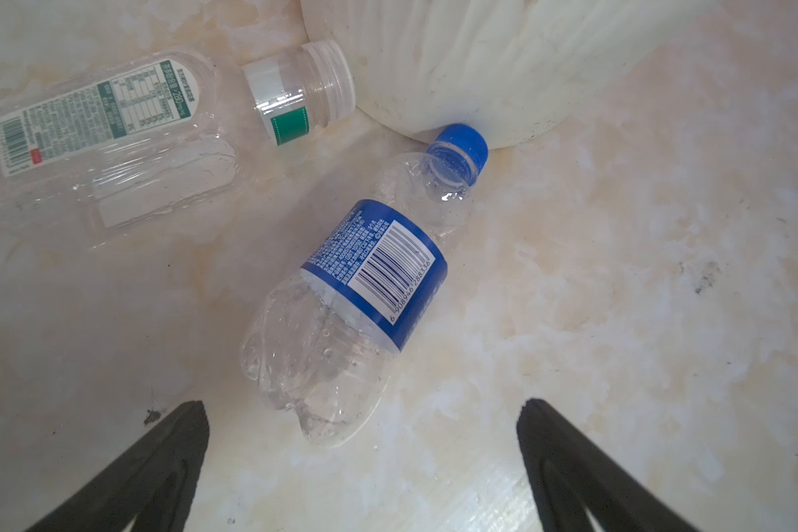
Which of the two, the blue-labelled bottle or the green-and-white label at pixel x=149, y=97, is closer to the gripper's fingertips right now?
blue-labelled bottle

For lining up with the green label at pixel x=290, y=125, which lateral direction is correct for the gripper?
left

To be placed on the blue-labelled bottle, does the green label at pixel x=290, y=125 have to go down or up in the frame?
down

If the gripper moves 8in forward, will its fingertips undershoot the green label at pixel x=290, y=125?
no

